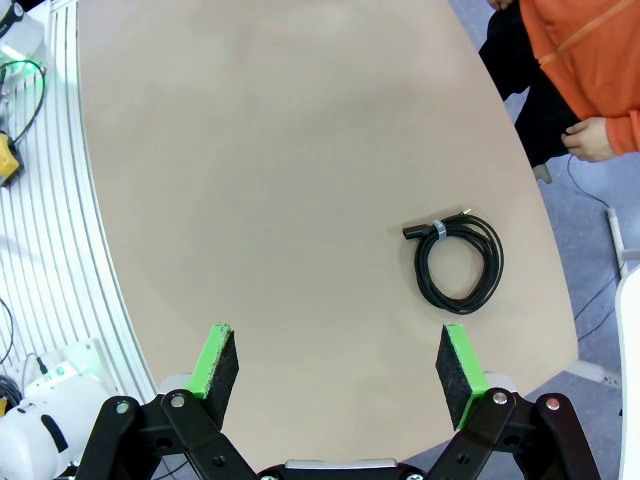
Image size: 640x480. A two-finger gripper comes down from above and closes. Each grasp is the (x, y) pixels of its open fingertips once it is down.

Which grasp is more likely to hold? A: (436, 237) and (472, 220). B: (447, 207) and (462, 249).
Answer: B

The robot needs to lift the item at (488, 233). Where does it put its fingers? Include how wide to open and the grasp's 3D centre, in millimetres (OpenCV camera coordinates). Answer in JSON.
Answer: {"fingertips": [[455, 205], [458, 247]], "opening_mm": 55, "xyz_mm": [178, -28, 458]}

